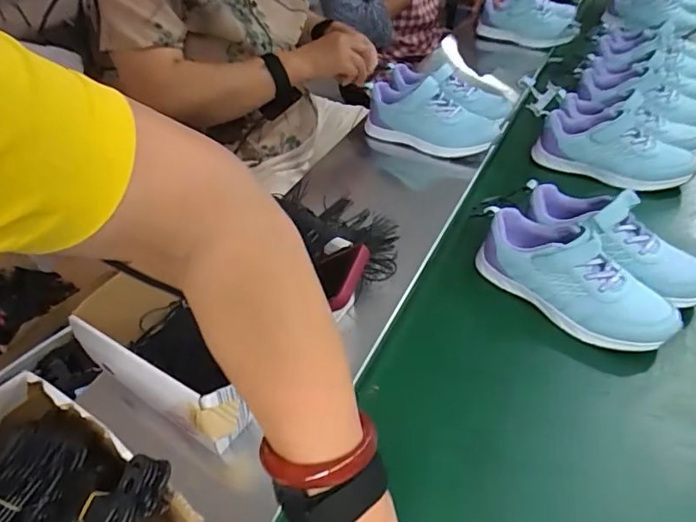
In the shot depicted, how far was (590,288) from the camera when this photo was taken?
53.1 cm

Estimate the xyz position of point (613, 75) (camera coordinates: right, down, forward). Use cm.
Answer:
(46.6, -32.6, 88.4)

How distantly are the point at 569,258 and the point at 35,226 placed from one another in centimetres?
49.0

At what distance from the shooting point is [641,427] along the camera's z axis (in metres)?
0.47

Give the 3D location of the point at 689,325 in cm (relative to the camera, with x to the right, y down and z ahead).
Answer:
(36.8, 6.9, 54.5)

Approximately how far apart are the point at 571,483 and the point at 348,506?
0.865 ft

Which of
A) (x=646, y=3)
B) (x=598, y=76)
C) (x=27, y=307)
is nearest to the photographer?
(x=598, y=76)

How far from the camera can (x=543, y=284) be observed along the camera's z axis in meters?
0.55

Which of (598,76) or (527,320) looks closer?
(527,320)

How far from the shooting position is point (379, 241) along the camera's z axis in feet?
2.09

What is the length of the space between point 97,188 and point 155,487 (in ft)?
0.68

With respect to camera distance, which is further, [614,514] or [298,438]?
[614,514]

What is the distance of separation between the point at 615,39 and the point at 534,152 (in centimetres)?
37.8

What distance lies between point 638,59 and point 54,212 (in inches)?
38.89

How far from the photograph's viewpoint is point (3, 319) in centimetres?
119.9

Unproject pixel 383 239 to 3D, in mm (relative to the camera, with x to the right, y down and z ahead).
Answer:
(46, -28, 642)

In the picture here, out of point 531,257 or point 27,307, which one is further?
point 27,307

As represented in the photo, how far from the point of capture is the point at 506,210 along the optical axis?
0.59 m

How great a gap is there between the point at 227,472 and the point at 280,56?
592 millimetres

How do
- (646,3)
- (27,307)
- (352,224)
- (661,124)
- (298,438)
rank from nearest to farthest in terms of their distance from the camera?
(298,438) < (352,224) < (661,124) < (646,3) < (27,307)

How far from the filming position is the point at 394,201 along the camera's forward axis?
87.8cm

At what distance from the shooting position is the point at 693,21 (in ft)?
3.75

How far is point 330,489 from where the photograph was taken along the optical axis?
27.4cm
